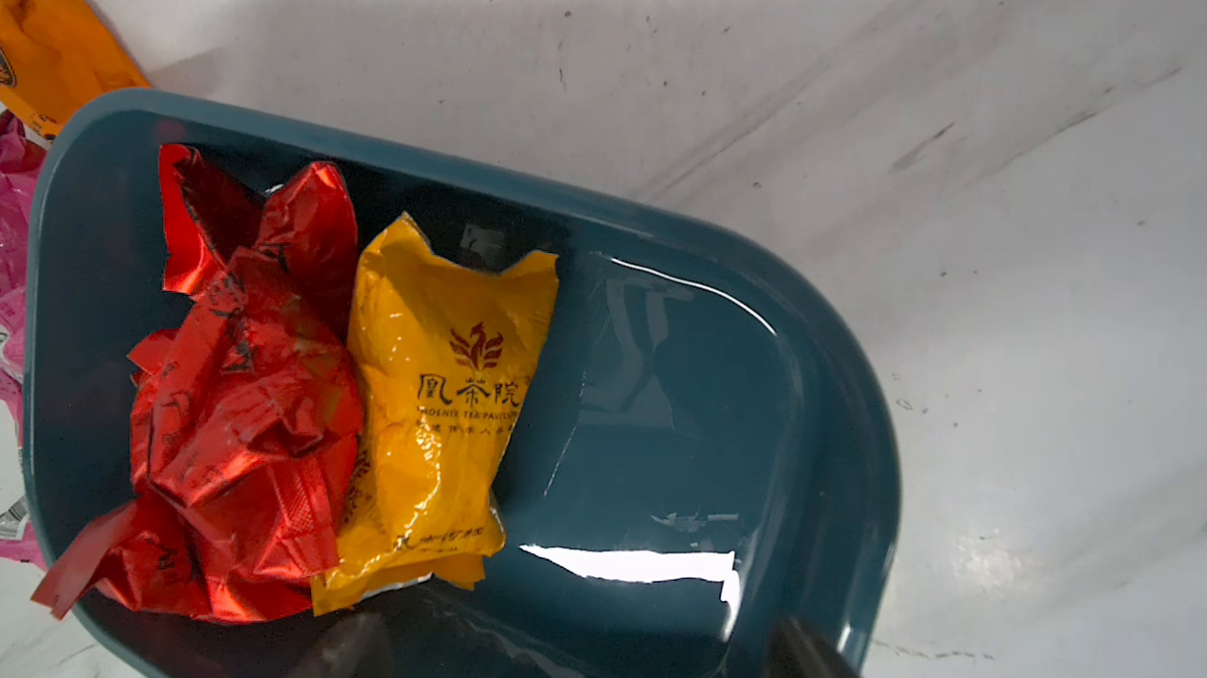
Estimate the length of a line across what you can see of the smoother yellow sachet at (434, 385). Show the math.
Actual size ≈ 9.0 cm
Edge pixels: (393, 586), (460, 265)
Size in pixels = √((460 − 393)² + (586 − 265)²) = 328 px
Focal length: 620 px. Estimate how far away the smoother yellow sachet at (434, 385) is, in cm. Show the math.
Depth = focal length × actual size / size in pixels = 620 × 9.0 / 328 = 17.0 cm
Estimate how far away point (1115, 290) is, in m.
0.146
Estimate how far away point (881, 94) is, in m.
0.158
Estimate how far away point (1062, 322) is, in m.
0.150
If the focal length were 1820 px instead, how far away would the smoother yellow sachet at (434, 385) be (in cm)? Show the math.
Depth = focal length × actual size / size in pixels = 1820 × 9.0 / 328 = 49.9 cm
